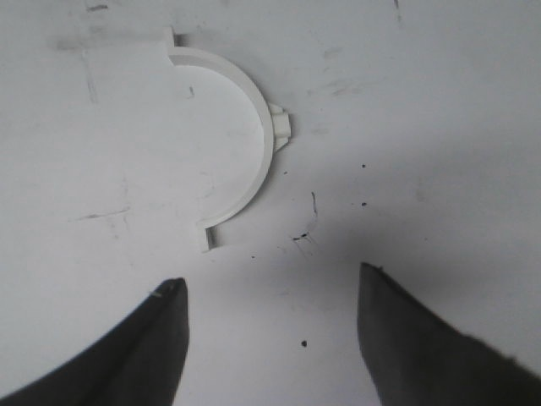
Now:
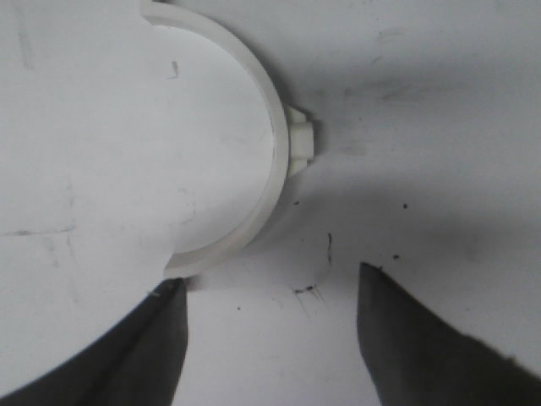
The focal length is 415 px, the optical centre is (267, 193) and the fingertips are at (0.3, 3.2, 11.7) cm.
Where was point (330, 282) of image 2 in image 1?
[318, 229]
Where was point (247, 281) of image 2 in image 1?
[256, 235]
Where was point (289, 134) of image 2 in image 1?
[272, 121]
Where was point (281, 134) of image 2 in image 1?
[268, 124]
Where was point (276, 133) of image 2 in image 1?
[264, 125]
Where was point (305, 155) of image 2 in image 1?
[285, 133]
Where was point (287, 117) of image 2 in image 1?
[270, 111]
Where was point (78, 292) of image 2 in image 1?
[133, 257]
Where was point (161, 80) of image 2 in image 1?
[182, 100]
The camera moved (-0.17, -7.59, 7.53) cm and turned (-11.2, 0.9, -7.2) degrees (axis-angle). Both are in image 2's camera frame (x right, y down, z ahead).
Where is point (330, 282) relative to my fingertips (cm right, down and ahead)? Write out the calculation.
Match in image 1: (318, 229)
Lens distortion: small
With the camera's turn undone = (318, 229) rotated by (11.2, -0.9, 7.2) degrees = (312, 154)
Shift in y = 154 - 282 = -128 px
Pixels from centre = 154 - 193 = -39 px
Depth = (focal length * move down - pixels from centre * move ahead) / shift = (415 * (-7.59) - (-39) * 7.53) / (-128) = (-3149.85 - (-293.67)) / (-128) = -2856.18 / (-128) = 22.3 cm
Right of the camera = (x - centre x) * depth / focal length = (330 - 267) * 22.3 / 415 = 3.4 cm
Down from the camera = (y - centre y) * depth / focal length = (282 - 193) * 22.3 / 415 = 4.8 cm
From the fingertips = (right, down, depth) - fingertips = (3.4, 4.8, 22.3) - (0.3, 3.2, 11.7) = (3.1, 1.6, 10.6) cm
Between the fingers? no
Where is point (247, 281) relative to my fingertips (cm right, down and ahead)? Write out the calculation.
Match in image 1: (256, 235)
Lens distortion: small
With the camera's turn undone = (256, 235) rotated by (11.2, -0.9, 7.2) degrees = (249, 152)
Shift in y = 152 - 281 = -129 px
Pixels from centre = 152 - 193 = -41 px
Depth = (focal length * move down - pixels from centre * move ahead) / shift = (415 * (-7.59) - (-41) * 7.53) / (-129) = (-3149.85 - (-308.73)) / (-129) = -2841.12 / (-129) = 22.0 cm
Right of the camera = (x - centre x) * depth / focal length = (247 - 267) * 22.0 / 415 = -1.1 cm
Down from the camera = (y - centre y) * depth / focal length = (281 - 193) * 22.0 / 415 = 4.7 cm
From the fingertips = (right, down, depth) - fingertips = (-1.1, 4.7, 22.0) - (0.3, 3.2, 11.7) = (-1.4, 1.5, 10.3) cm
Between the fingers? no
